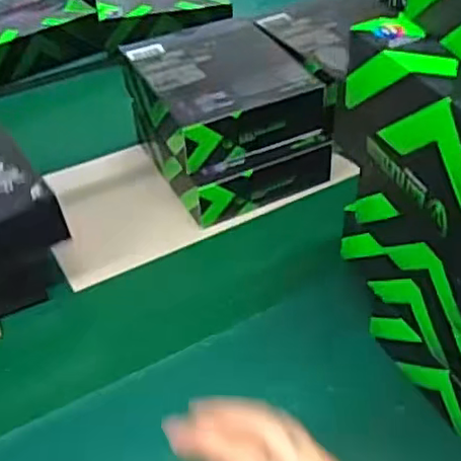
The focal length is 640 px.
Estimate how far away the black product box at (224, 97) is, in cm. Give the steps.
Opposite edges: (151, 131), (321, 83)
True span ≈ 18.9 cm
Span in pixels = sqrt((321 - 151)^2 + (131 - 83)^2) = 177 px
Distance from the camera = focal length * true span / span in pixels = 640 * 18.9 / 177 = 68.3 cm
